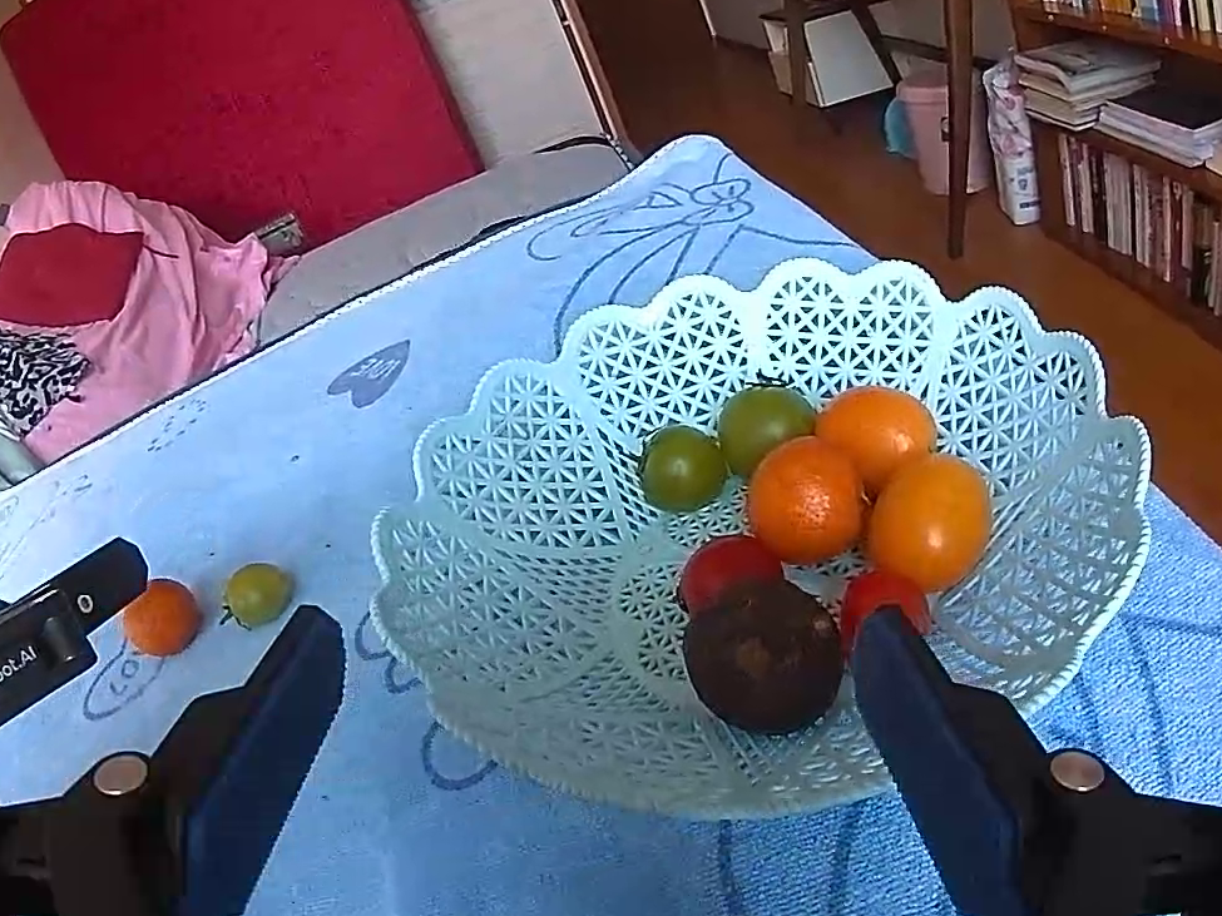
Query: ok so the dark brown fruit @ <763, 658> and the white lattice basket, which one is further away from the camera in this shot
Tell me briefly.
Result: The white lattice basket is farther.
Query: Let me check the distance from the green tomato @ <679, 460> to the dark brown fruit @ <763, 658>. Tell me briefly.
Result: Somewhere around 9.2 cm.
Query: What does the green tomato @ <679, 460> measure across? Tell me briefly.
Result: It's about 2.9 cm across.
